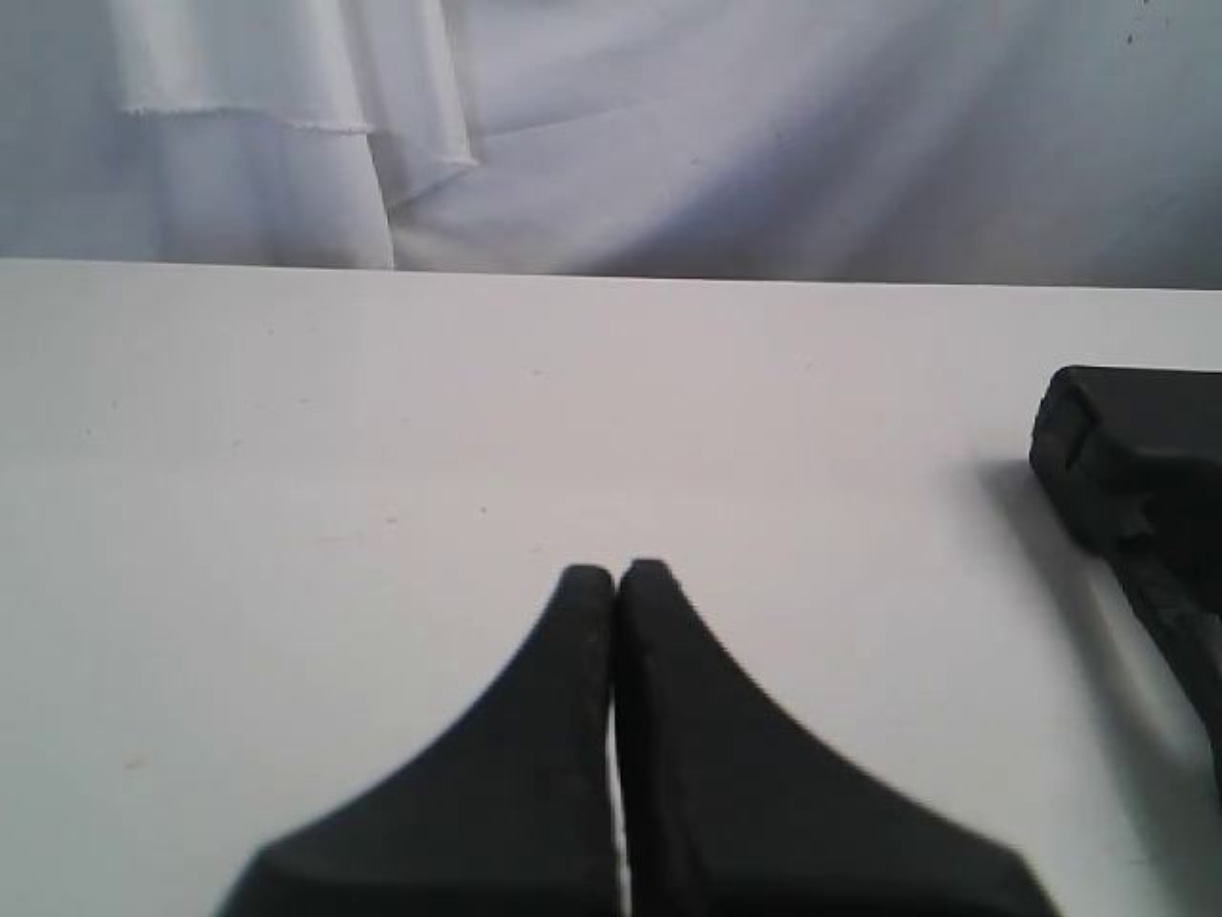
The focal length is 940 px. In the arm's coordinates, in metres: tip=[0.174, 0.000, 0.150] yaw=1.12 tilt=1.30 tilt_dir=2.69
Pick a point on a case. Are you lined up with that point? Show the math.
Case: pixel (1142, 461)
Where the gripper would land if lowered straight down: below the image
Error right in the image: about 0.217 m
Error up in the image: about 0.225 m
Image right, in the arm's axes = (cos(yaw), sin(yaw)) = (cos(1.12), sin(1.12)) = (0.436, 0.900)
Image up, in the arm's axes = (-sin(yaw), cos(yaw)) = (-0.900, 0.436)
Move = error right * image right + error up * image up = 0.217 * (0.436, 0.900) + 0.225 * (-0.900, 0.436) = (-0.108, 0.293) m
New position = tip + move = (0.174, 0.000) + (-0.108, 0.293) = (0.066, 0.293) m
Length of the move = sqrt((-0.108)^2 + 0.293^2) = 0.312 m
Lined up (within 0.02 m)? 0.312 >= 0.02, so no
